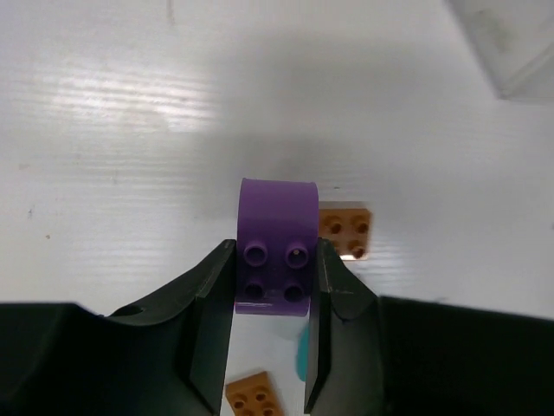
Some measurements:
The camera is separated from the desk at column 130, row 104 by 17.6 centimetres.
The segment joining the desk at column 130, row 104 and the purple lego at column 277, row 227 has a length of 10.6 centimetres.
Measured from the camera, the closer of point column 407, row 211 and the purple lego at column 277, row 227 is the purple lego at column 277, row 227.
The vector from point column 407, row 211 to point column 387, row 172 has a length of 3.0 centimetres.
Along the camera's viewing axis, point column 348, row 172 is 20.3 centimetres out.
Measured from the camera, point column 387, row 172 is 20.6 centimetres away.
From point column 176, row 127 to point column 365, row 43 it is 11.1 centimetres.
